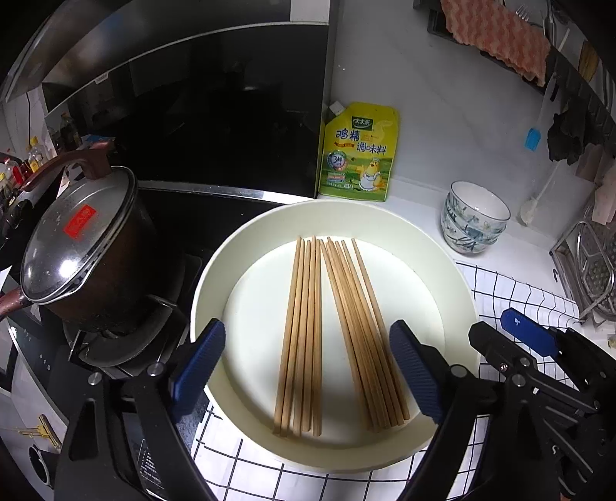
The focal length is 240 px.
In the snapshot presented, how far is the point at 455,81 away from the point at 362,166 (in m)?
0.23

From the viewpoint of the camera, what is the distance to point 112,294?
0.541 ft

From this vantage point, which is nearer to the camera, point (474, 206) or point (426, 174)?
point (474, 206)

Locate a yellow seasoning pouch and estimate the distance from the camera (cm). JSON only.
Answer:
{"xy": [358, 154], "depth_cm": 36.9}

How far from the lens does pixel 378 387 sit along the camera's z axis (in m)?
0.20

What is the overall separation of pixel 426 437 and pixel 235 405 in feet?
0.55

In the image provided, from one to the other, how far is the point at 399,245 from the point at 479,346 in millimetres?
199

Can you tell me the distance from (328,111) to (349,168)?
0.347 feet

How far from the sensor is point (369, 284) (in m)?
0.28

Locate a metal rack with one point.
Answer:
[588, 273]

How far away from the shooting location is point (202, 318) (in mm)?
199

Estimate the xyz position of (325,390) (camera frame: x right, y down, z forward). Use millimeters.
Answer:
(18, 129, 206)

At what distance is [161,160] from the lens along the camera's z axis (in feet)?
1.25

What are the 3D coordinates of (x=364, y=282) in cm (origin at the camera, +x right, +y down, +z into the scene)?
(7.0, 2.9, 28.1)

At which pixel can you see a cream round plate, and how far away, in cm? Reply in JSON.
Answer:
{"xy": [442, 277], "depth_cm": 25.5}

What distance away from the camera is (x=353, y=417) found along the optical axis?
0.19m

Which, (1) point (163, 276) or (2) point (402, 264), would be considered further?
(2) point (402, 264)

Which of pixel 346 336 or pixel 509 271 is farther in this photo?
pixel 509 271

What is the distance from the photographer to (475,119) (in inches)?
10.77

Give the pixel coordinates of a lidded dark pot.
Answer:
(81, 247)

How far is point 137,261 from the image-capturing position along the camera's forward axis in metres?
0.20
